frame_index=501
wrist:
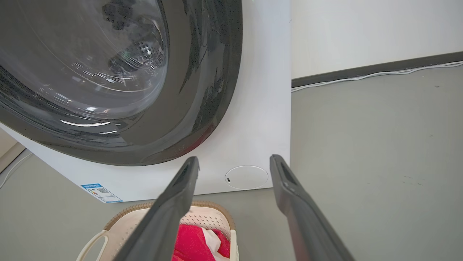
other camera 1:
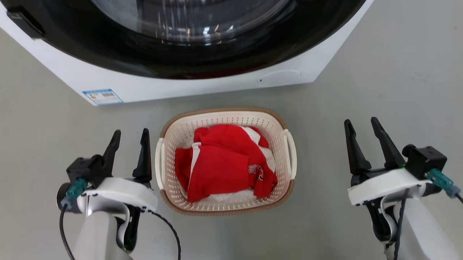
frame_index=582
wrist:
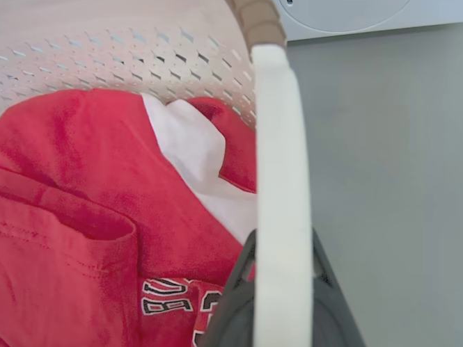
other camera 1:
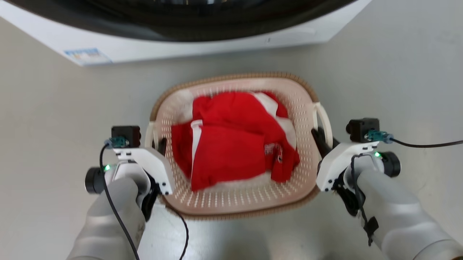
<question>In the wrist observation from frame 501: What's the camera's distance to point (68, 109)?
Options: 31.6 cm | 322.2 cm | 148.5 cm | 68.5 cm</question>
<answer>31.6 cm</answer>
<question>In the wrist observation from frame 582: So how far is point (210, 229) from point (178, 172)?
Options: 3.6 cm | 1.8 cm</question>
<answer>3.6 cm</answer>
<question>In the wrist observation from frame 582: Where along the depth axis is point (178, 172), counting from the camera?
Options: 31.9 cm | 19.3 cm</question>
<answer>19.3 cm</answer>
